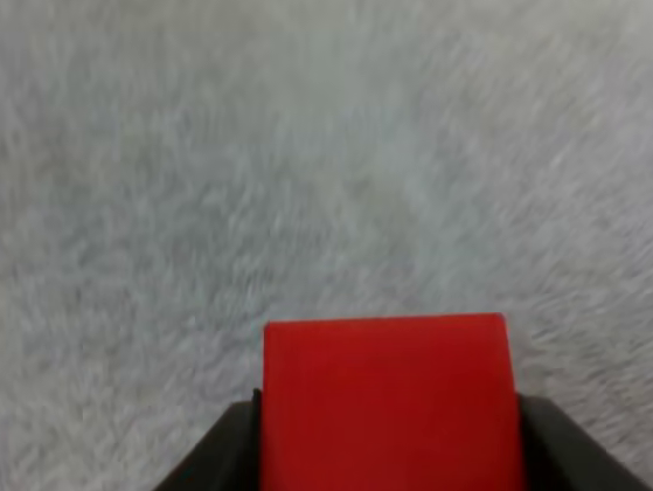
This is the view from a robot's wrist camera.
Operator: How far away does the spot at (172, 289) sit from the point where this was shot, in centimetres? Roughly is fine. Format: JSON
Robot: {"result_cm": 19}
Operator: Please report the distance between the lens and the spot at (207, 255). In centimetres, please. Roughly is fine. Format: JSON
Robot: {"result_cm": 20}
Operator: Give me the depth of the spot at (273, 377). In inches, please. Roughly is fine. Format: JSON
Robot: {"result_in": 4}
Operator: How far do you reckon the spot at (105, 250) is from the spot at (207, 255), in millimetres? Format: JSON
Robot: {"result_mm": 28}
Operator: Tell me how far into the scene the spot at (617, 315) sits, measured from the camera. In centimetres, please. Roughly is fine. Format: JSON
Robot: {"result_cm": 19}
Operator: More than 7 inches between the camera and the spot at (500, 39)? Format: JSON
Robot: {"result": true}
